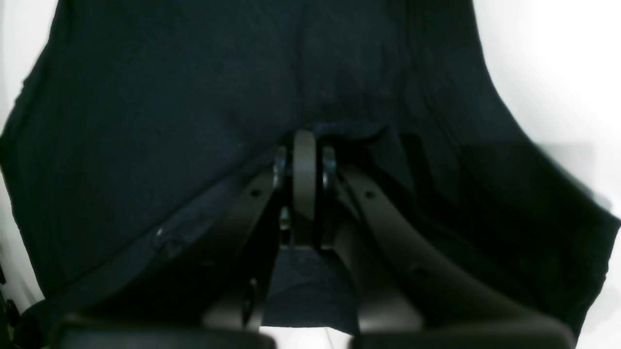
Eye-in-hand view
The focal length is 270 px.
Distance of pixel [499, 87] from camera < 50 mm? no
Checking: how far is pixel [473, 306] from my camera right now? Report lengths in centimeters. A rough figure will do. 5 cm
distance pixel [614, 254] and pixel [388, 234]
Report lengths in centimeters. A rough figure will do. 11 cm
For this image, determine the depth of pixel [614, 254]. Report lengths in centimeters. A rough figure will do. 10 cm
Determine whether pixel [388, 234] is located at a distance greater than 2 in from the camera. yes
